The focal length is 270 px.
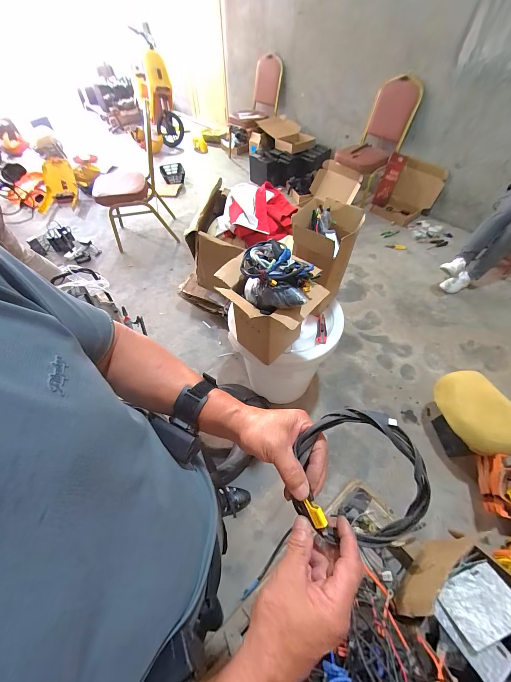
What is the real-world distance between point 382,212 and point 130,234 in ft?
7.347

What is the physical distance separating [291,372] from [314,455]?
2.372 ft

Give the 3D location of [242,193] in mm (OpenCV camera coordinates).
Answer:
(-62, -702, 1278)

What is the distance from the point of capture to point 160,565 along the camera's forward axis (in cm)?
24.8

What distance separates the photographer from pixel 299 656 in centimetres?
22.2

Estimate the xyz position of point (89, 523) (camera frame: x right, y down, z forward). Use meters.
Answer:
(-0.115, 0.126, 0.185)

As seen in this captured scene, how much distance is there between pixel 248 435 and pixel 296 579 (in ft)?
0.456

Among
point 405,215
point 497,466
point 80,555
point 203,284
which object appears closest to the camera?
point 80,555

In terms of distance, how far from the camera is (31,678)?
138mm

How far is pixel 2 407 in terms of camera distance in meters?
0.157

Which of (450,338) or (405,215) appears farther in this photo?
(405,215)

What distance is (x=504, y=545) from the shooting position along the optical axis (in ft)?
3.314

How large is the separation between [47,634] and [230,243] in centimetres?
126.8

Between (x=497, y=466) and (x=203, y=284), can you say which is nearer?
(x=497, y=466)

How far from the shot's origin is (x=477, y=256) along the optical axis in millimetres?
1768

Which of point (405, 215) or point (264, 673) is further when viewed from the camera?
point (405, 215)

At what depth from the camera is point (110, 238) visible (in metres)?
2.217

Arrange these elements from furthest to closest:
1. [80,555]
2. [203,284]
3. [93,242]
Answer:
[93,242], [203,284], [80,555]

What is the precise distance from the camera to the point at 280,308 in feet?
2.428

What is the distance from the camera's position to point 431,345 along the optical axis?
158.2 centimetres

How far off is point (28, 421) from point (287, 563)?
26.1 centimetres

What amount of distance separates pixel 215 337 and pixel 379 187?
1.968 m

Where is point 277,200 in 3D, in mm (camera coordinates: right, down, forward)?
(102, -662, 1264)
